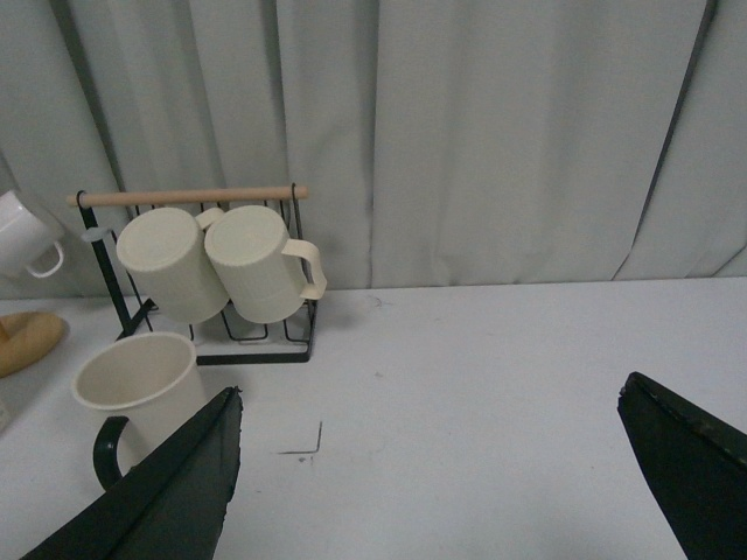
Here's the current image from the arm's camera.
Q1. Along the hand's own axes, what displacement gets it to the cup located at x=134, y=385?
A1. 223 millimeters left / 215 millimeters down / 237 millimeters forward

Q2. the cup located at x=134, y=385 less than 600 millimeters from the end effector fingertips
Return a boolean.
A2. True

